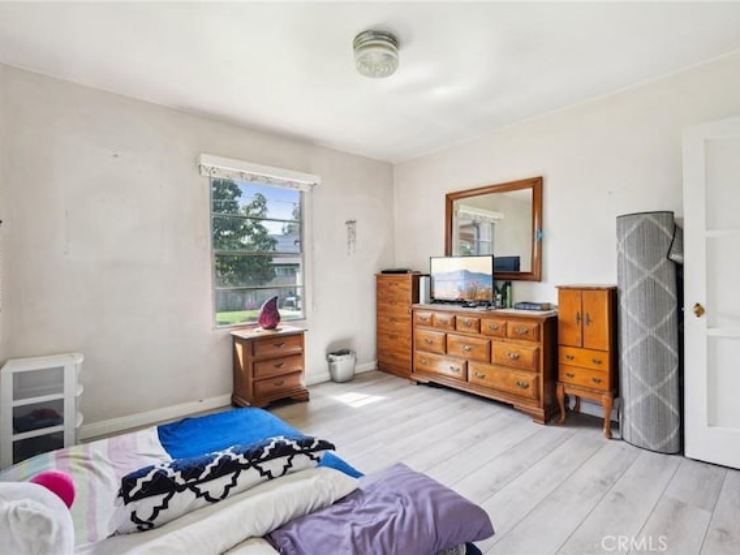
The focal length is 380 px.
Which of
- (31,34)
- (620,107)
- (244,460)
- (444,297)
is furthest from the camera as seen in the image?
(444,297)

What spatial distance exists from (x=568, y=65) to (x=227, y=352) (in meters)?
3.68

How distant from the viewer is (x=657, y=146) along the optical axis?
9.19 feet

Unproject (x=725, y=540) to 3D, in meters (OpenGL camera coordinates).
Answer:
(1.63, -1.21, -1.66)

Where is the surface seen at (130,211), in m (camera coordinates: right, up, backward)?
(-1.93, 0.53, -3.17)

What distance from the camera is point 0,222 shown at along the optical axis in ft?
8.55

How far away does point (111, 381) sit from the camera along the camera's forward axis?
309 centimetres

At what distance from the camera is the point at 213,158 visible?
3.50 metres

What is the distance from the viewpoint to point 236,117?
3.54m

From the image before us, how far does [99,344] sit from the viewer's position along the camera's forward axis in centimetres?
304

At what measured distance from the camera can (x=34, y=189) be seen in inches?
110

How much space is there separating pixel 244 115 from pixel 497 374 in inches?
129

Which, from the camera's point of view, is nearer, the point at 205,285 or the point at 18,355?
the point at 18,355

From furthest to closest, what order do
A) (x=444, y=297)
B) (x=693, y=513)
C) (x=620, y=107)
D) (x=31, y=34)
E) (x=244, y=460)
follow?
(x=444, y=297) → (x=620, y=107) → (x=31, y=34) → (x=693, y=513) → (x=244, y=460)

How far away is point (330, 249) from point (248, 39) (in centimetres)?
236

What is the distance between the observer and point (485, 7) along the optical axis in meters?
2.04

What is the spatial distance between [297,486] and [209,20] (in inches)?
95.7

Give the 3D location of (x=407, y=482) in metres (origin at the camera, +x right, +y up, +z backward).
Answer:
(0.13, -0.72, -1.32)

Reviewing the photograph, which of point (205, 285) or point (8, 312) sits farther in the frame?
point (205, 285)

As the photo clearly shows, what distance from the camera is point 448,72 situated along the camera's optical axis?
2.70 metres

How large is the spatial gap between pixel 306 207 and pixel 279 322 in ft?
4.23

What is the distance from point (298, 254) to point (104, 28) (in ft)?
7.89

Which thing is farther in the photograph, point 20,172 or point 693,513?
point 20,172
